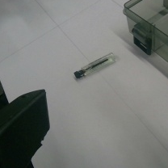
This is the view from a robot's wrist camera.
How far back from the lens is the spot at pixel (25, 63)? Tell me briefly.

Approximately 261 mm.

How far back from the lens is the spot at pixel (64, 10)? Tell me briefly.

Approximately 297 mm.

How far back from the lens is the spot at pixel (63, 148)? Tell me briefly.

Approximately 180 mm.

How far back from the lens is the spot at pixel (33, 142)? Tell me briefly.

Approximately 81 mm.

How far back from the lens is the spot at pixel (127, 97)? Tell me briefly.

Approximately 183 mm.

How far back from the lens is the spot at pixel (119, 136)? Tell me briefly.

Approximately 166 mm.

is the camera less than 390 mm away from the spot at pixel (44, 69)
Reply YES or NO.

YES.

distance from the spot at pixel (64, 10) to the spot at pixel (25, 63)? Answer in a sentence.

I get 109 mm.

